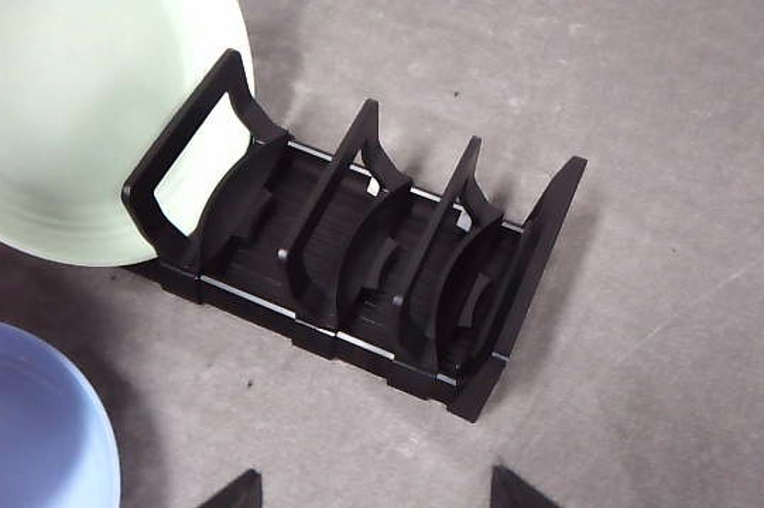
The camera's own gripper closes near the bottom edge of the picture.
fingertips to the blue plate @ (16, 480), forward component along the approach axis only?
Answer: about 157 mm
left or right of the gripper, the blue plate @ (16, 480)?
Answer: left
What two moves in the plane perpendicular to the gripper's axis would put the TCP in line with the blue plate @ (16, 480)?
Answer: 172 mm left, 103 mm down
